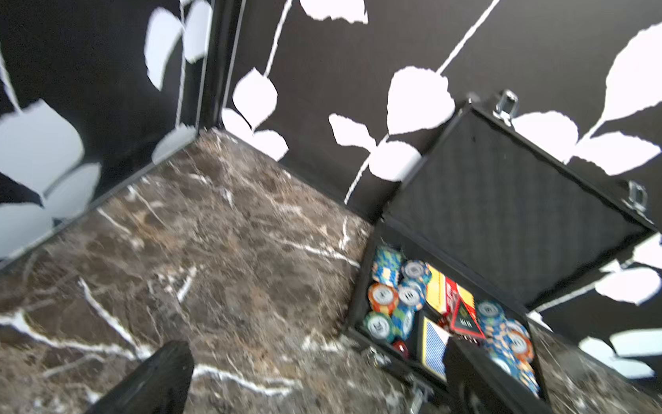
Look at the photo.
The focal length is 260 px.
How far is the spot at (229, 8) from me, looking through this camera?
Around 36.3 centimetres
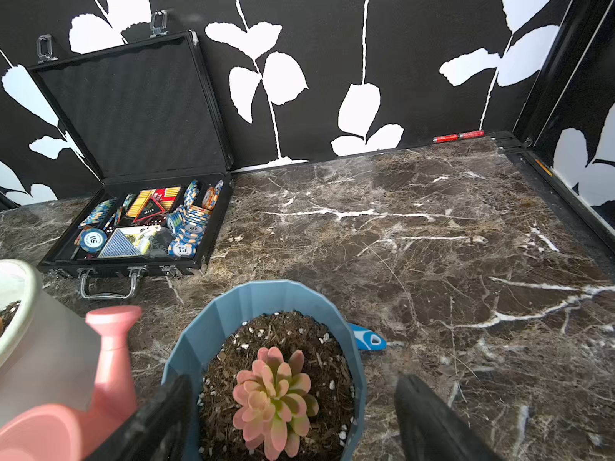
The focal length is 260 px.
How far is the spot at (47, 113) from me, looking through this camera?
Around 45.9 centimetres
